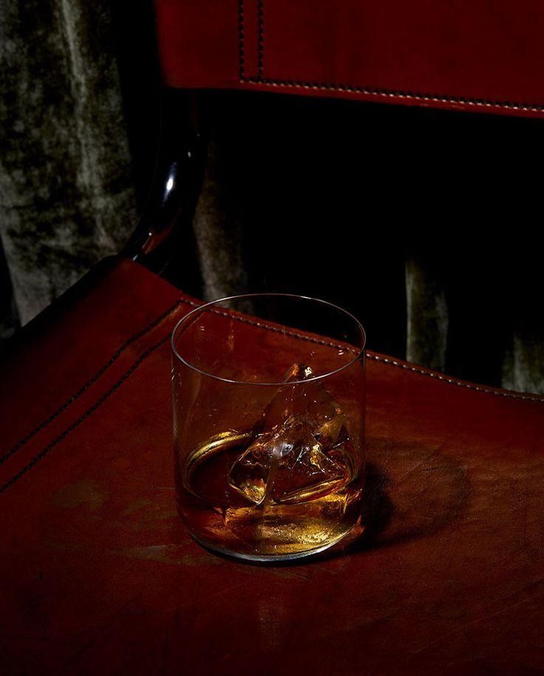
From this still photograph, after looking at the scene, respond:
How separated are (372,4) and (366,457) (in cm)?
41

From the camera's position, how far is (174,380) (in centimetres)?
56

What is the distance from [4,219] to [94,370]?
53 cm

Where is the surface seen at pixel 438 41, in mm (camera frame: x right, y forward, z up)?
(149, 778, 265)

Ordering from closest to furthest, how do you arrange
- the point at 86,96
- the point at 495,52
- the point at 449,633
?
the point at 449,633 → the point at 495,52 → the point at 86,96

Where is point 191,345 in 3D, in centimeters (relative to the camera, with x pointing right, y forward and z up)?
(-6, 62, -1)

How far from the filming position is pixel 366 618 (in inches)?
19.4

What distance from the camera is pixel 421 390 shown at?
72cm

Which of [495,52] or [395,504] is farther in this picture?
[495,52]

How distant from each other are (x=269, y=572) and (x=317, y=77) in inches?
19.3

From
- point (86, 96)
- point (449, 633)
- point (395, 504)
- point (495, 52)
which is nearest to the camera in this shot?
point (449, 633)

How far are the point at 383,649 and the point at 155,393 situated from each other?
305mm

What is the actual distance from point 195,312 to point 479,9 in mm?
384

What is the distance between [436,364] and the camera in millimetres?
1151

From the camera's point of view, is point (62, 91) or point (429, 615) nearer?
point (429, 615)

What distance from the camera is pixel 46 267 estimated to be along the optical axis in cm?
120

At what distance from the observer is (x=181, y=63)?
848 millimetres

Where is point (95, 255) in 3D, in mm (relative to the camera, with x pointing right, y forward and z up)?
(-241, 1193, 112)

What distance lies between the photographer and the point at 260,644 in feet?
1.56

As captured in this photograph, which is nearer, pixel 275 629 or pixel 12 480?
pixel 275 629

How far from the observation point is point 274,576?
1.72 ft

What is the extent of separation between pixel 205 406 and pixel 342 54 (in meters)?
0.39

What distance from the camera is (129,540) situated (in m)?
0.56
